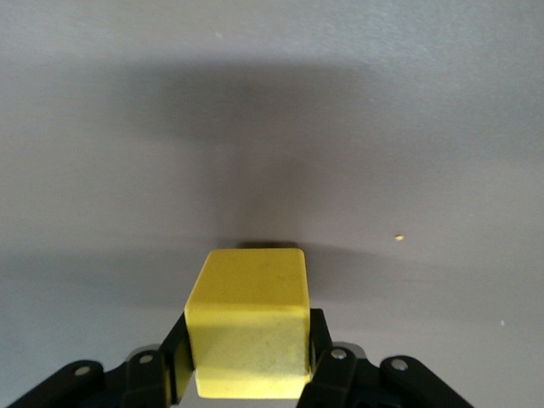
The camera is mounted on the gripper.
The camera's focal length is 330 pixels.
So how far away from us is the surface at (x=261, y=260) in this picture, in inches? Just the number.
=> 6.1
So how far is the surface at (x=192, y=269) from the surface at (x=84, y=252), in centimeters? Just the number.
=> 6.6
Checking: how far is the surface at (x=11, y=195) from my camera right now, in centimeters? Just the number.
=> 18.5
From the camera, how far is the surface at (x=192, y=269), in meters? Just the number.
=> 0.192
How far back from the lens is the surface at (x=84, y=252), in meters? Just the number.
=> 0.195
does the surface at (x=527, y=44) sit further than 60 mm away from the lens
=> Yes.
